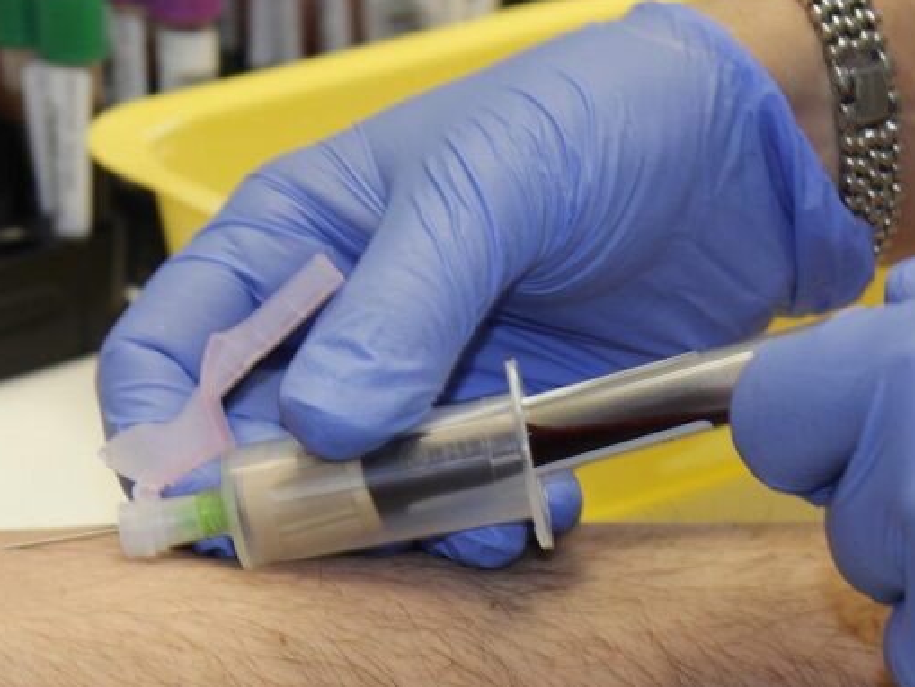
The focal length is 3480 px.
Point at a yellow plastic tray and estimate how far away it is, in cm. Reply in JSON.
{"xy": [367, 81], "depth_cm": 77.0}
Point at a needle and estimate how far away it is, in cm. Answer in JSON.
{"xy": [65, 536], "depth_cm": 61.1}
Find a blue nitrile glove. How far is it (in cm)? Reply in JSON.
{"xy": [509, 243], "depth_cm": 59.7}
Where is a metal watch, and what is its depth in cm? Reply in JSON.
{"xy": [851, 78], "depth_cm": 66.2}
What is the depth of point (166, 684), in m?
0.565
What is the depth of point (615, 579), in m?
0.600
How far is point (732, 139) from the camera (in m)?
0.635
